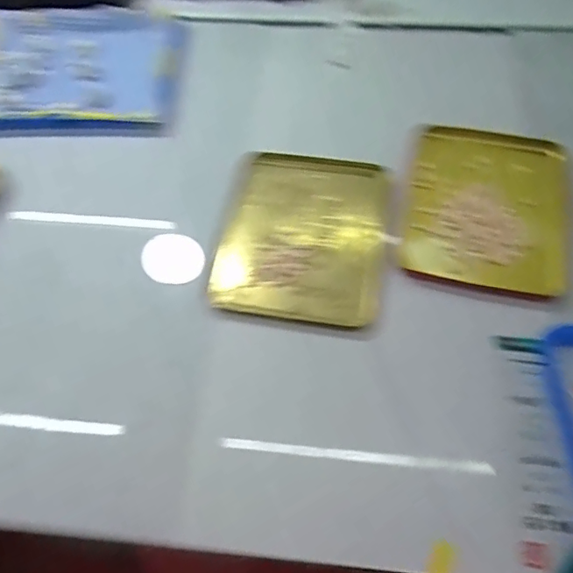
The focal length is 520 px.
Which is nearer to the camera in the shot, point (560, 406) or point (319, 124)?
point (560, 406)

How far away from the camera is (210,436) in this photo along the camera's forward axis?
579 millimetres

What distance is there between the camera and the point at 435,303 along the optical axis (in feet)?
2.020

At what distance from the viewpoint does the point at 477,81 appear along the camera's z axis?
800mm

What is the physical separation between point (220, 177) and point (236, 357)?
32.1 centimetres

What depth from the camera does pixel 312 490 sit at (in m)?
0.552

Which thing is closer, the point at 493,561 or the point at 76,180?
the point at 493,561

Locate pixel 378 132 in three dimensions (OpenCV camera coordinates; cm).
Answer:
(14.1, -23.7, 80.7)

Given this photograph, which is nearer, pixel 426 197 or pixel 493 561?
pixel 493 561

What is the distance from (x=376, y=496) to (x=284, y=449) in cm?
10.6

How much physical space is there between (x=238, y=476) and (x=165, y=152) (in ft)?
1.575

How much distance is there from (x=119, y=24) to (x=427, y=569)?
87.5cm

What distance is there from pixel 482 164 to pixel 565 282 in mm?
191

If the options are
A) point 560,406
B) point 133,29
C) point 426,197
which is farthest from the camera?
point 133,29

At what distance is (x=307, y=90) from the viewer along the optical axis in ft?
2.570

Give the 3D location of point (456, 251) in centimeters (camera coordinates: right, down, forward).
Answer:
(20.5, -4.3, 63.4)

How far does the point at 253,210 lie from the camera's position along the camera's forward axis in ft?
2.252

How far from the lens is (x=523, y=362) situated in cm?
57.0

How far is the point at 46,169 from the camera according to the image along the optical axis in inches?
30.32

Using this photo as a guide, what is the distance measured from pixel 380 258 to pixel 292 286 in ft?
0.371

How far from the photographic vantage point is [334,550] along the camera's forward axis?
0.530m

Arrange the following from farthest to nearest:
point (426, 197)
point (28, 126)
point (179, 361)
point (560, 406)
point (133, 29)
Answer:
point (133, 29)
point (28, 126)
point (426, 197)
point (179, 361)
point (560, 406)

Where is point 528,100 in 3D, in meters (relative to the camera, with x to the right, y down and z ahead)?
(0.362, -0.278, 0.784)
